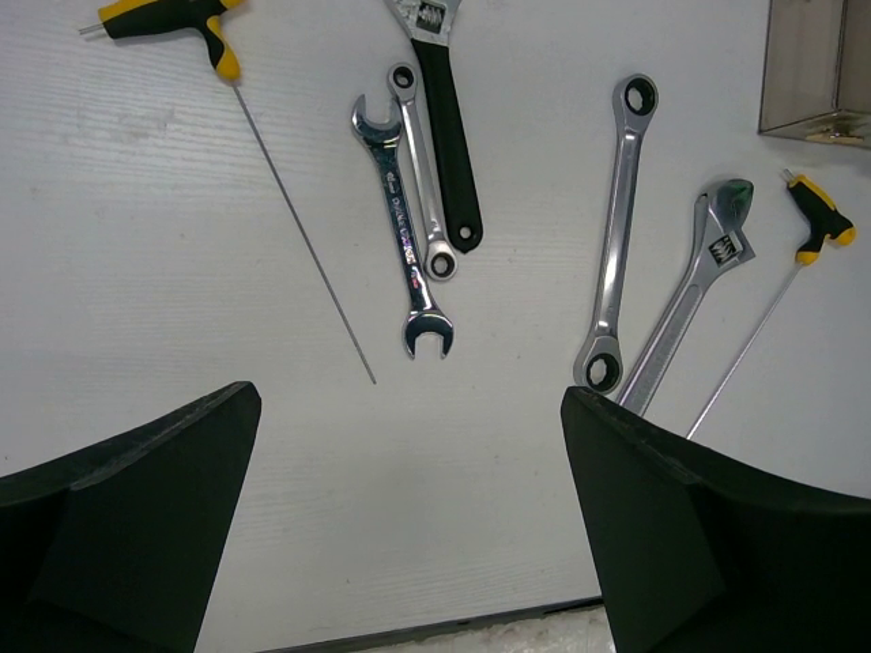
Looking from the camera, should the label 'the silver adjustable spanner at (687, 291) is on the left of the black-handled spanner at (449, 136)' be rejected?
yes

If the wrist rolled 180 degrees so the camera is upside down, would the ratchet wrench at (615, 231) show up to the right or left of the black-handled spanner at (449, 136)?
left

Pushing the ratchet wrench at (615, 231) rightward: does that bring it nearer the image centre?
no

